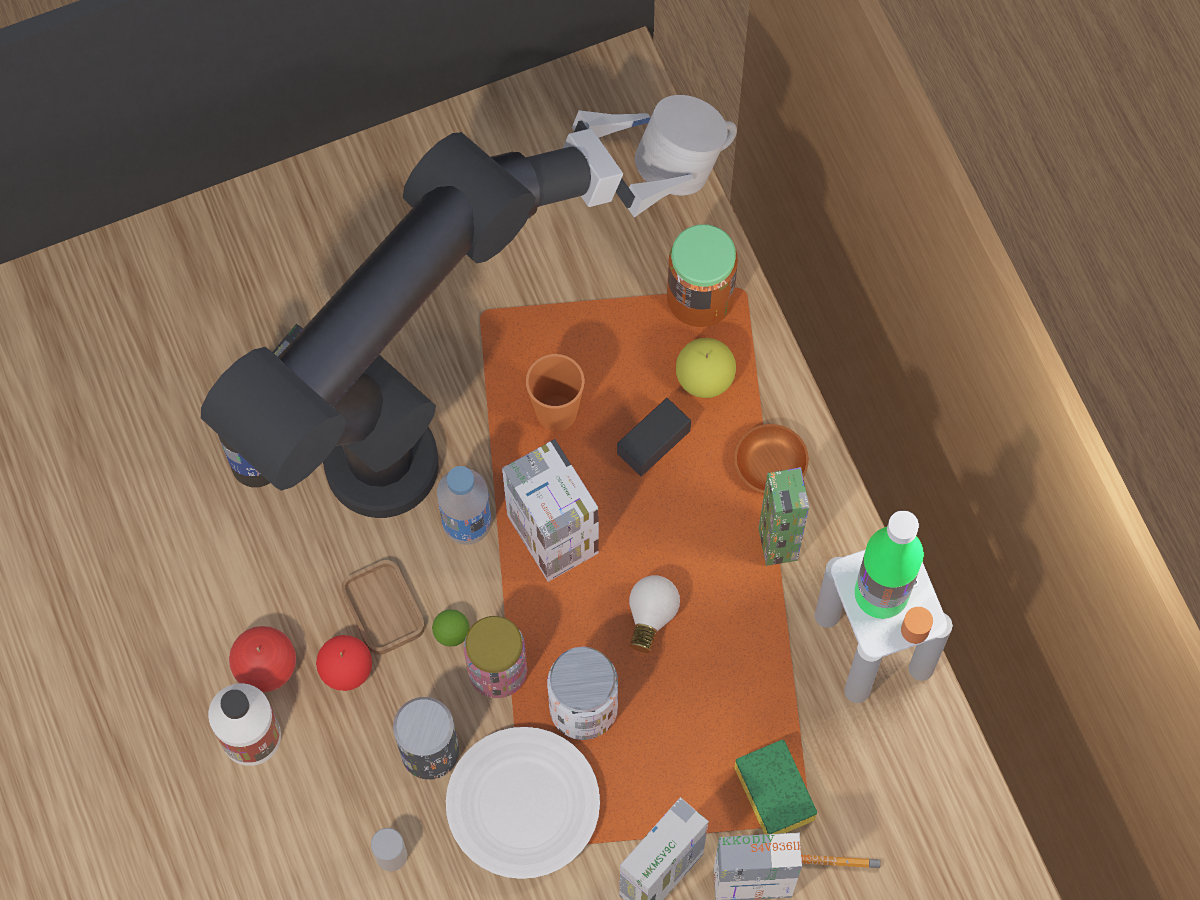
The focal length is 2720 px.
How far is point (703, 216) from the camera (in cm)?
330.7
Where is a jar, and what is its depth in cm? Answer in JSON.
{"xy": [702, 275], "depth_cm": 313.4}
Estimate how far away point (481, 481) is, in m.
3.071
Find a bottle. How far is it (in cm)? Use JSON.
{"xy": [889, 567], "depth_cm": 280.3}
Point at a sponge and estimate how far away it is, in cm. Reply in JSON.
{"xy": [775, 789], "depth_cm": 302.4}
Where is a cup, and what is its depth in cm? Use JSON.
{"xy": [555, 390], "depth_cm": 321.0}
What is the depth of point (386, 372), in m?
2.984
